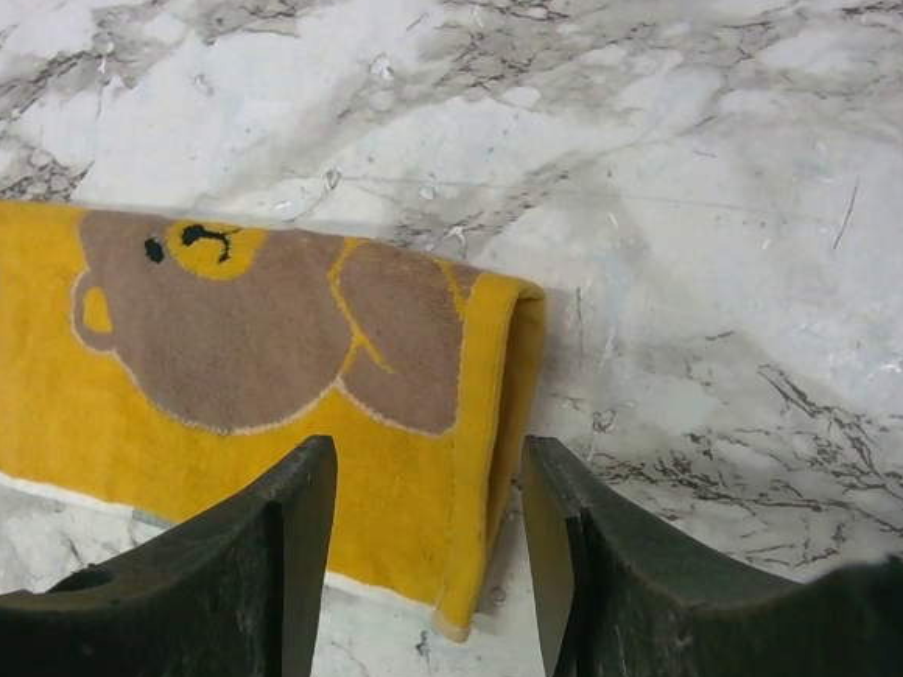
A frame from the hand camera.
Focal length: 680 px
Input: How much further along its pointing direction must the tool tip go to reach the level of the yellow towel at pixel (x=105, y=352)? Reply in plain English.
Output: Still 11.1 cm.
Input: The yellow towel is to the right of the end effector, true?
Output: No
